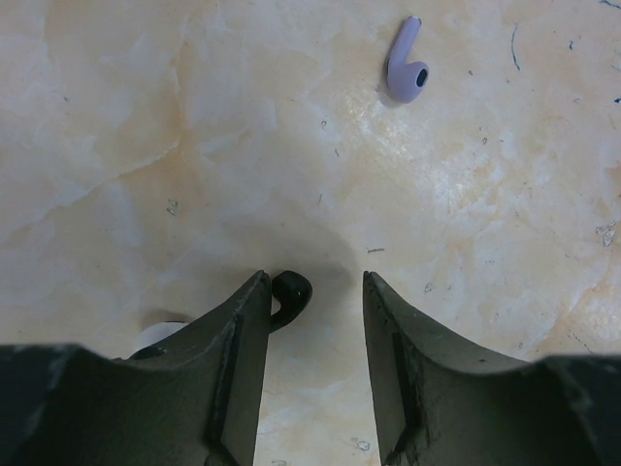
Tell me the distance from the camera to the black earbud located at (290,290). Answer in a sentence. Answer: The scene depth at the black earbud located at (290,290) is 15.1 centimetres.
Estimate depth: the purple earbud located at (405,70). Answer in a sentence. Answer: Relative to the camera, the purple earbud located at (405,70) sits at a depth of 13.9 centimetres.
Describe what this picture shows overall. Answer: Two dark gripper fingers reach in from the bottom over a cream, marble-patterned surface, with a small glossy black object between them. A lavender earbud lies near the top, and a pale rounded object is partly hidden behind the left finger.
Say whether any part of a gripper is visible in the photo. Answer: Yes, two dark fingers.
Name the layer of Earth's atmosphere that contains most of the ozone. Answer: The stratosphere
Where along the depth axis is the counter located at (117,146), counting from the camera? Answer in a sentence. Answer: The counter located at (117,146) has a depth from the camera of 13.5 centimetres.
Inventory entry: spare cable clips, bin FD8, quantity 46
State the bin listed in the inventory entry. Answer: FD8
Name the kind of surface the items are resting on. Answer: A cream, marble-patterned surface
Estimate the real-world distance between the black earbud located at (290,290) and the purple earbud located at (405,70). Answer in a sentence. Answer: As the crow flies, the black earbud located at (290,290) to the purple earbud located at (405,70) is 9.4 centimetres.
